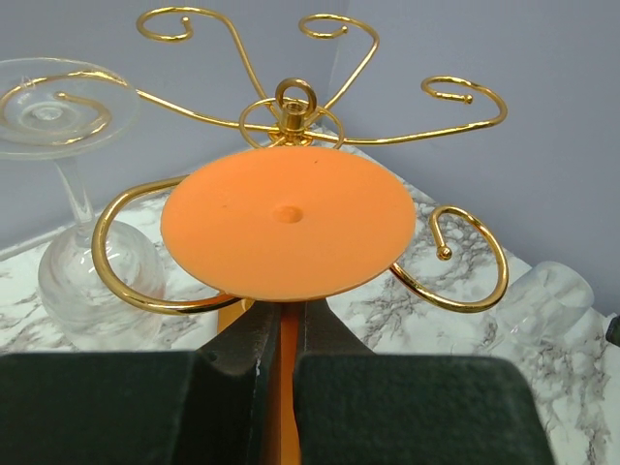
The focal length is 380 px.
Input: i need the depth for the surface at 426,104
Answer in centimeters.
Output: 68.3 cm
Input: Camera distance of the surface at 212,32? Answer in centimeters.
Output: 51.6 cm
Input: Estimate how far from the lens the surface at 15,130 is. Answer in centimeters.
Output: 40.5 cm
Input: Give me the range from the camera to the surface at 232,262. Answer in centimeters.
Output: 9.8 cm
Input: How far into the scene is the surface at 328,24, counting from the camera? Answer in centimeters.
Output: 69.0 cm
Input: If I'm looking through this camera, how far away is the surface at 134,131? Answer in centimeters.
Output: 52.2 cm
Input: What depth does the camera see the surface at 244,69 at? Answer in centimeters.
Output: 59.9 cm
Input: Tell me the distance between the surface at 244,69 and the surface at 232,262. Answer in centimeters.
Output: 57.8 cm
